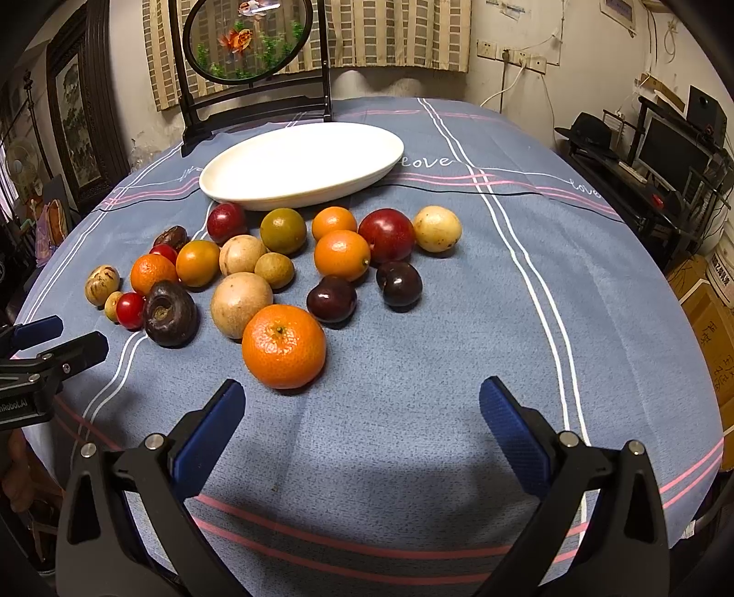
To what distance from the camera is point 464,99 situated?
94.7cm

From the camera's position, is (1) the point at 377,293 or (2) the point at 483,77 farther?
(2) the point at 483,77

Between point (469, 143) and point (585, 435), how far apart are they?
42.2 cm

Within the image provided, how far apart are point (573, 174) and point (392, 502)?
504 millimetres

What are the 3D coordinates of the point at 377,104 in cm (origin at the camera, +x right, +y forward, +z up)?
(3.4, 56.1, 46.8)

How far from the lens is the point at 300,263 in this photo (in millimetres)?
219

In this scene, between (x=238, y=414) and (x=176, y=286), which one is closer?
(x=238, y=414)

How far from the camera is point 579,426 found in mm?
118

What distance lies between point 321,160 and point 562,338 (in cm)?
34.6

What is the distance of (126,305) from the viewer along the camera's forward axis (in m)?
0.170

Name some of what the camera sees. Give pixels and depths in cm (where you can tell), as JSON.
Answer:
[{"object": "orange", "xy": [283, 346], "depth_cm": 13.1}, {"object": "monitor", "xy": [675, 152]}]

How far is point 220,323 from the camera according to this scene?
0.526 ft

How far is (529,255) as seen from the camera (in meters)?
0.214

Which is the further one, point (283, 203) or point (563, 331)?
point (283, 203)

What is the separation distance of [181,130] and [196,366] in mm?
1542

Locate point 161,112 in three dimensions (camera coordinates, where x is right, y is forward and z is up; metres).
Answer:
(-1.074, 0.954, 0.997)

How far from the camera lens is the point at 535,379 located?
0.141 metres

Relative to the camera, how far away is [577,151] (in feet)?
2.856
